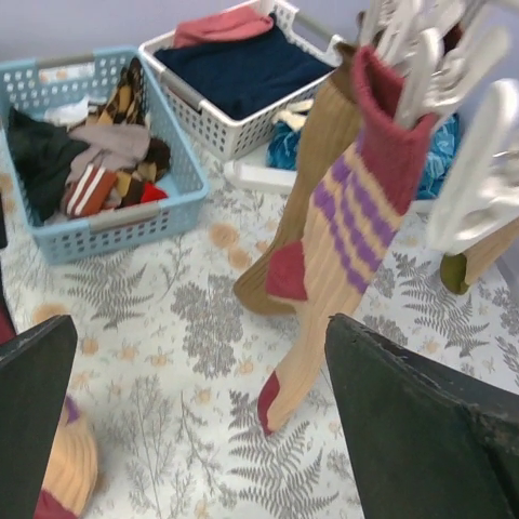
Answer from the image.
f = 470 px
How far must I push the gripper forward so the fingertips line up with the tan sock at (332, 123)?
17.1 cm
Tell me whether the jaws would still fall short of the argyle sock at (363, 194) once pushed 5 cm along their axis. Write 1 for yes and 0 for no.
1
How far forward along the gripper's axis does the blue basket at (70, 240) sit relative to the gripper's fingertips?
27.3 cm
does the gripper's pointing line pass within 4.2 cm of the argyle sock at (363, 194)
Write 1 for yes and 0 for no.
0
Do we move right or left to line up with the blue basket?
Left
